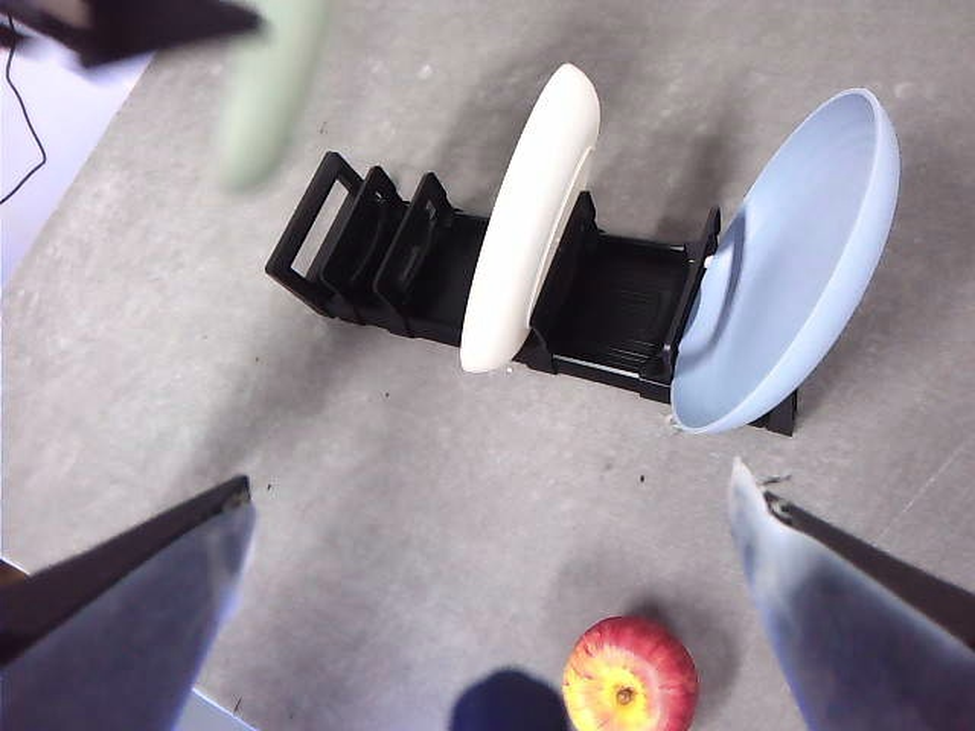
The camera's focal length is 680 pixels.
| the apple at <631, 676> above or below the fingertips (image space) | Below. |
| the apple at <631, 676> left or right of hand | Right. |
